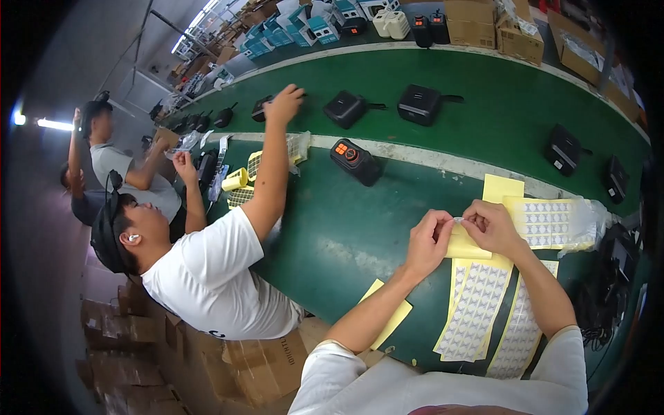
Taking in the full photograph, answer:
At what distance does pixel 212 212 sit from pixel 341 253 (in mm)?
599

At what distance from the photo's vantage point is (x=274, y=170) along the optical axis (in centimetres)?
49.2

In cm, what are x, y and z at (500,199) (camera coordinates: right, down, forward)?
(32.6, -1.3, 31.5)

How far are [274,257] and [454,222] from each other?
1.420ft

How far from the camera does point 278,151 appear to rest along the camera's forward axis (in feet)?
1.674

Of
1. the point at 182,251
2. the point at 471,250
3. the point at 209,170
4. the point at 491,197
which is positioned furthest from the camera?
the point at 209,170

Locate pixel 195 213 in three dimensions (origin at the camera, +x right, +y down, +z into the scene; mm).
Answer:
(-503, 26, 674)

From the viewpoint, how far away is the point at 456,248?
30.4 cm

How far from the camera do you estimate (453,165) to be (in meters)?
0.382

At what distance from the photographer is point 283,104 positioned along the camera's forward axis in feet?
1.754

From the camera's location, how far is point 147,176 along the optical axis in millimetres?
737

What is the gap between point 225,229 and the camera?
0.431 metres

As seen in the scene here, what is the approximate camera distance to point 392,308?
0.335 metres

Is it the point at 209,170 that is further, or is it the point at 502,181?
the point at 209,170

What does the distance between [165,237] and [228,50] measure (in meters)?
2.832

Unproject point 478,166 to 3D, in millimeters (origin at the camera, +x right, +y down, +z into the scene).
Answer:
(300, -81, 354)

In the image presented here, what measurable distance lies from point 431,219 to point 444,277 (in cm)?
12.9

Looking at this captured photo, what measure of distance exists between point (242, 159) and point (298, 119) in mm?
257

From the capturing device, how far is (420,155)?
16.69 inches

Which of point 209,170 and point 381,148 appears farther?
point 209,170

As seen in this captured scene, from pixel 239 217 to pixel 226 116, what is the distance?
0.732m

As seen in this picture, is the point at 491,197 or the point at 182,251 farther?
the point at 182,251

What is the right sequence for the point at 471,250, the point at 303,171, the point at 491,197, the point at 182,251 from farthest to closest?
the point at 303,171 > the point at 182,251 > the point at 491,197 > the point at 471,250
